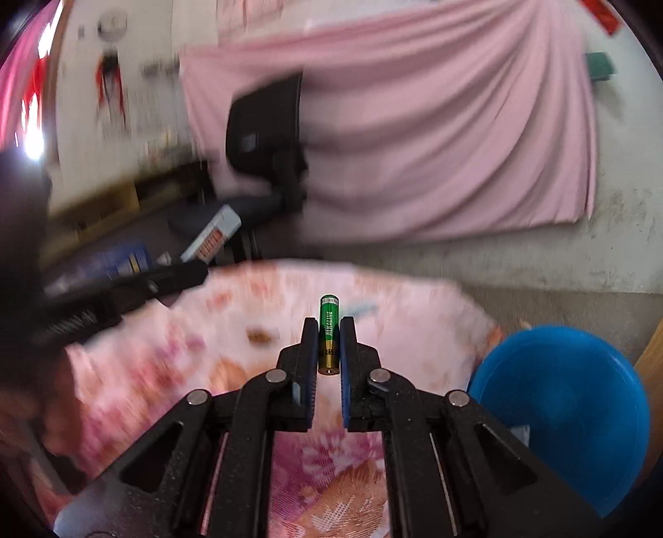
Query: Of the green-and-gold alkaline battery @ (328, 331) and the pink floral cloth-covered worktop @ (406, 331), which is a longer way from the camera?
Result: the pink floral cloth-covered worktop
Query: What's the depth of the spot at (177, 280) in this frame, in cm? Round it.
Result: 13 cm
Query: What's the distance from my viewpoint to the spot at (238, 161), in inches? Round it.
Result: 40 in
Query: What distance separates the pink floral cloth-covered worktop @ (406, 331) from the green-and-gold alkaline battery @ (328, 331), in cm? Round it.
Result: 14 cm
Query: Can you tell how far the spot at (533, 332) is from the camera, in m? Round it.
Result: 0.23 m
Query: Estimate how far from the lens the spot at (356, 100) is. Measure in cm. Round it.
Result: 83 cm
